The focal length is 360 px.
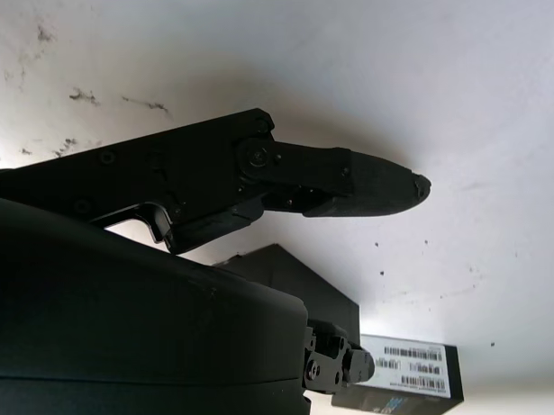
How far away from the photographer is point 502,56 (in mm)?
115

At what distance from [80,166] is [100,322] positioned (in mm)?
33

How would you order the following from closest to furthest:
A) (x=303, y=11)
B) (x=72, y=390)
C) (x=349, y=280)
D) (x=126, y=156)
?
(x=72, y=390)
(x=126, y=156)
(x=303, y=11)
(x=349, y=280)

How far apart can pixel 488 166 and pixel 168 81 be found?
0.135 metres

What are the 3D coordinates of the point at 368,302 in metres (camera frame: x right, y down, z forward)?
(0.062, 0.064, 0.237)

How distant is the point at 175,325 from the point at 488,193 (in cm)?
14.8

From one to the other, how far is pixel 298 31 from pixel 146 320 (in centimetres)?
10.2

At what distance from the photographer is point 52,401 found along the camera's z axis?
0.161ft

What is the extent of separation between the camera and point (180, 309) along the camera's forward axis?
6.5 cm

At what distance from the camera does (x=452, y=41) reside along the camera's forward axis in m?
0.113

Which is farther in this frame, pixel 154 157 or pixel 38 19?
pixel 38 19

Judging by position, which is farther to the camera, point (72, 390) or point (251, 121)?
point (251, 121)

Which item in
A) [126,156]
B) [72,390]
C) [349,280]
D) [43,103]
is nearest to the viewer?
[72,390]

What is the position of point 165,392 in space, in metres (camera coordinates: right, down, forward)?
(-0.019, 0.032, 0.061)

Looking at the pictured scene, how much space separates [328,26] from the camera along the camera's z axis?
0.116 meters

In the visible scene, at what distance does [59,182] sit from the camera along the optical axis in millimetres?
68

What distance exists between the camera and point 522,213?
16.1 centimetres

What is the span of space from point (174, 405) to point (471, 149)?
0.138 m

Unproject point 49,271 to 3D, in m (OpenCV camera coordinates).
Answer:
(-0.033, 0.009, 0.051)

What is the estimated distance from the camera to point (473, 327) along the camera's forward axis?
0.244 metres

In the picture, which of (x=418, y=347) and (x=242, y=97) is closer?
(x=242, y=97)

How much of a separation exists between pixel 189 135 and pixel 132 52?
0.073 meters

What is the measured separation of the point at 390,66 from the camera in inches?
4.80
